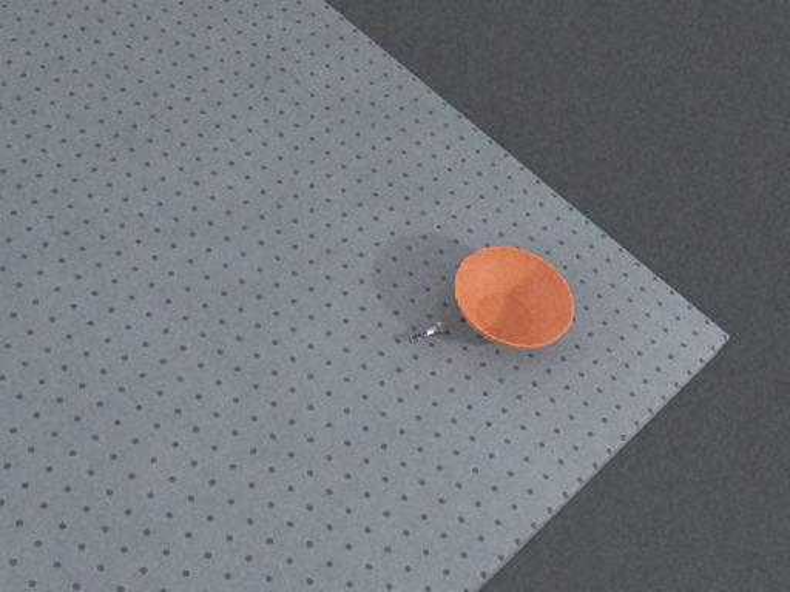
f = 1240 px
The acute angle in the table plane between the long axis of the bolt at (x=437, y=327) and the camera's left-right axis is 35 degrees.
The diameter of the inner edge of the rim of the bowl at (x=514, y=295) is 8.9 cm.
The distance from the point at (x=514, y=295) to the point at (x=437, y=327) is 7.7 cm.
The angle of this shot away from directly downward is 40 degrees.
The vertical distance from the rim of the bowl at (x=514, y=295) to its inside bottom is 2.7 cm.
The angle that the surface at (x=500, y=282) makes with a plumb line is 51 degrees.
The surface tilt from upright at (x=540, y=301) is 49 degrees.
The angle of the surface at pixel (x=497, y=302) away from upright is 90 degrees.
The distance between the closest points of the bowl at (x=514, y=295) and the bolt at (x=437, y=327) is 1.7 cm.
